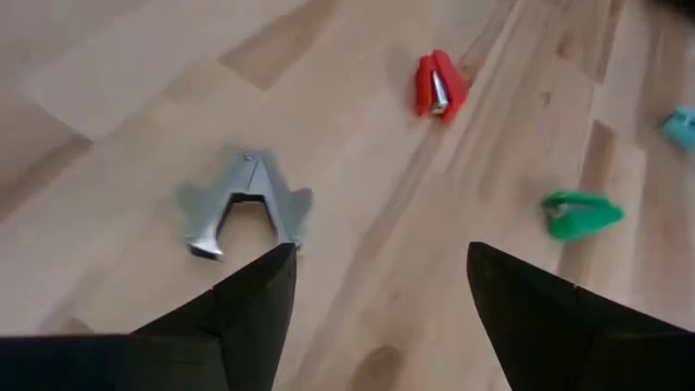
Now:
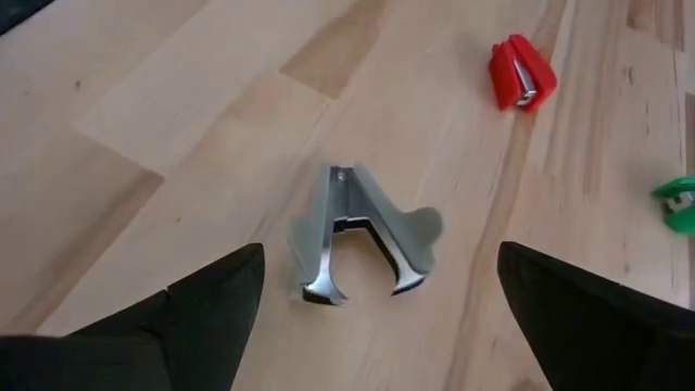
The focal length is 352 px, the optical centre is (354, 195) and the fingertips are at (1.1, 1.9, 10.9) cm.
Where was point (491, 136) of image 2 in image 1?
[404, 137]
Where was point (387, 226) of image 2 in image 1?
[275, 201]
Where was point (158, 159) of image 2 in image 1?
[91, 126]
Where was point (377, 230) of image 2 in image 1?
[268, 205]
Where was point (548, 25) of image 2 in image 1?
[481, 46]
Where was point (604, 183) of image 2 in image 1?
[498, 190]
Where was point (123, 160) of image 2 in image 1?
[58, 123]
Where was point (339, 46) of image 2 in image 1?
[279, 43]
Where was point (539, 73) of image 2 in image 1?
[452, 87]
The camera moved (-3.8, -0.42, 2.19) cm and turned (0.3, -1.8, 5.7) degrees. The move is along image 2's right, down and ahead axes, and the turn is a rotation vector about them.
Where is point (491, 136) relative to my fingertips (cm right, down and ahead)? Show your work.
Match in image 1: (404, 137)
Lens distortion: small
Corrected for the turn = (404, 137) rotated by (-0.3, 1.8, -5.7) degrees = (409, 133)
Disparity in x = 409 - 491 = -82 px
Pixels from centre = 409 - 354 = 55 px
Depth = (focal length * move right - pixels from centre * move ahead) / disparity = (352 * (-3.8) - 55 * 2.19) / (-82) = (-1337.6 - 120.45) / (-82) = -1458.05 / (-82) = 17.8 cm
Right of the camera = (x - centre x) * depth / focal length = (491 - 354) * 17.8 / 352 = 6.9 cm
Down from the camera = (y - centre y) * depth / focal length = (136 - 195) * 17.8 / 352 = -3.0 cm
Offset = (right, down, depth) - fingertips = (6.9, -3.0, 17.8) - (1.1, 1.9, 10.9) = (5.8, -4.9, 6.9) cm
Would closing now pinch that exact spot? no
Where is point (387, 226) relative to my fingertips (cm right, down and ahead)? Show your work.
Match in image 1: (275, 201)
Lens distortion: small
Corrected for the turn = (275, 201) rotated by (-0.3, 1.8, -5.7) degrees = (288, 210)
Disparity in x = 288 - 387 = -99 px
Pixels from centre = 288 - 354 = -66 px
Depth = (focal length * move right - pixels from centre * move ahead) / disparity = (352 * (-3.8) - (-66) * 2.19) / (-99) = (-1337.6 - (-144.54)) / (-99) = -1193.06 / (-99) = 12.1 cm
Right of the camera = (x - centre x) * depth / focal length = (387 - 354) * 12.1 / 352 = 1.1 cm
Down from the camera = (y - centre y) * depth / focal length = (226 - 195) * 12.1 / 352 = 1.1 cm
Offset = (right, down, depth) - fingertips = (1.1, 1.1, 12.1) - (1.1, 1.9, 10.9) = (0.0, -0.8, 1.2) cm
Would closing now pinch that exact spot? maybe
